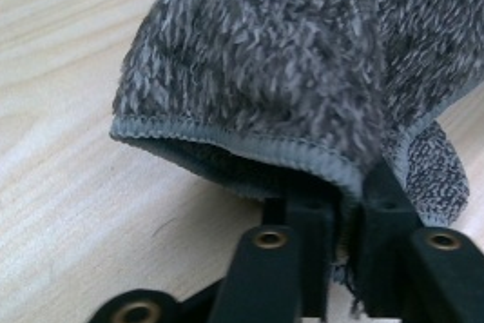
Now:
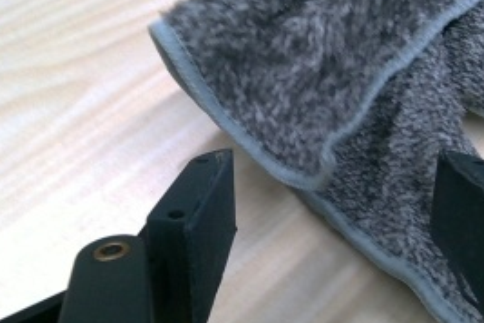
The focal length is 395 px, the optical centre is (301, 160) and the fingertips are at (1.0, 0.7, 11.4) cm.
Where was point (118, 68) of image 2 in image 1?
[75, 96]
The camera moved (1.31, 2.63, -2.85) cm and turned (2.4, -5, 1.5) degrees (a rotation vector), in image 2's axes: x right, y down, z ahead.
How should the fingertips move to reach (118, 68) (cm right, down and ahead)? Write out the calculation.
Same point in image 1: (75, 96)
Lens distortion: small
With the camera's turn undone = (75, 96) rotated by (-2.4, 5, -1.5) degrees = (118, 121)
Parallax in y = 121 - 68 = 53 px
Pixels from centre = 121 - 160 = -39 px
Depth = (focal length * move down - pixels from centre * move ahead) / parallax = (395 * 2.63 - (-39) * (-2.85)) / 53 = (1038.85 - 111.15) / 53 = 927.7 / 53 = 17.5 cm
Right of the camera = (x - centre x) * depth / focal length = (118 - 301) * 17.5 / 395 = -8.1 cm
Down from the camera = (y - centre y) * depth / focal length = (68 - 160) * 17.5 / 395 = -4.1 cm
From the fingertips = (right, down, depth) - fingertips = (-8.1, -4.1, 17.5) - (1.0, 0.7, 11.4) = (-9.1, -4.8, 6.1) cm
Between the fingers? no
